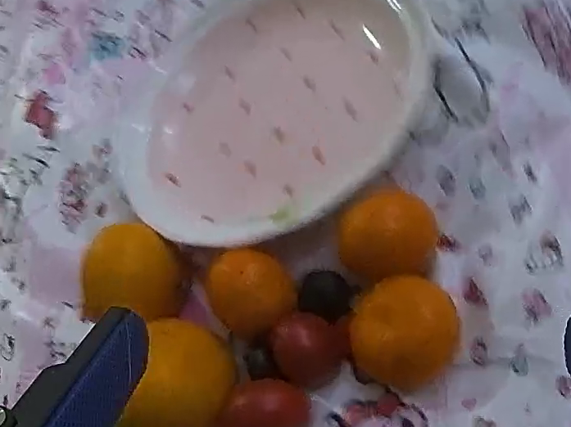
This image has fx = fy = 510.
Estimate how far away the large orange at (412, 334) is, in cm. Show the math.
Actual span ≈ 4.2 cm
Edges: (355, 306), (453, 355)
Span in the image = √((453 − 355)² + (355 − 306)²) = 110 px
Depth = focal length × actual span ÷ span in the image = 510 × 4.2 ÷ 110 = 19.5 cm
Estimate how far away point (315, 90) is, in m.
0.29
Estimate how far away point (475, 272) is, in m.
0.20
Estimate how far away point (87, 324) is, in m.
0.26
